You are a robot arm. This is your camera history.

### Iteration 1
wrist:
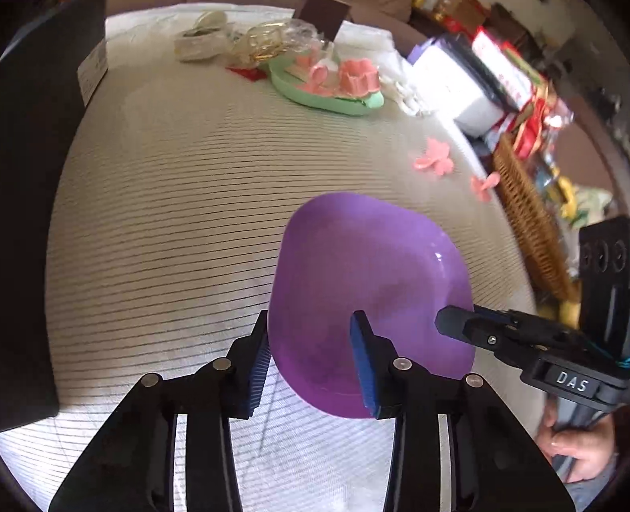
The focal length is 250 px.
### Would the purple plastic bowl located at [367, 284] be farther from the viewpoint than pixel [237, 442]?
Yes

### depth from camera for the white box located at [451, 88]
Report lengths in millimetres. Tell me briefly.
297 mm from the camera.

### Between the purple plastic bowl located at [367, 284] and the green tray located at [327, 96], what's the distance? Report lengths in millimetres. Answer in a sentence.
It comes to 180 mm.

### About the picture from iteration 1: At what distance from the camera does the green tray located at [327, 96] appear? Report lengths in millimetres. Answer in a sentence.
The depth is 202 mm.


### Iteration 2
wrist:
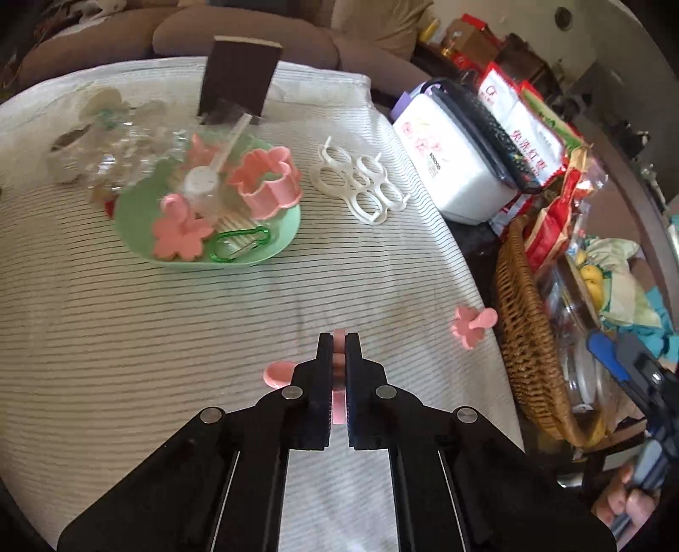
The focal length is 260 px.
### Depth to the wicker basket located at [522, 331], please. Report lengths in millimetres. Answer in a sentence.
It's 201 mm away.

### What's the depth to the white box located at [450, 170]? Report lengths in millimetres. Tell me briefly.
Estimated at 257 mm.

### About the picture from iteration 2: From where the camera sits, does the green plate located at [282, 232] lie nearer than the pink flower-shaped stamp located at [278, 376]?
No

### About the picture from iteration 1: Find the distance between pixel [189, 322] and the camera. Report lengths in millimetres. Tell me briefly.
Maybe 115 mm.

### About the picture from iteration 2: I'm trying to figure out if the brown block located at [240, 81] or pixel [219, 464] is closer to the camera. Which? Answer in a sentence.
That would be pixel [219, 464].

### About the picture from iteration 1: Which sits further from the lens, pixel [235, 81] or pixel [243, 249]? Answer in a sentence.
That's pixel [235, 81].

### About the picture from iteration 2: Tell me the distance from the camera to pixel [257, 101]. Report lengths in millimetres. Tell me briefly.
218 mm.

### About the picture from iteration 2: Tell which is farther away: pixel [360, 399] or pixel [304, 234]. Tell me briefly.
Probably pixel [304, 234].

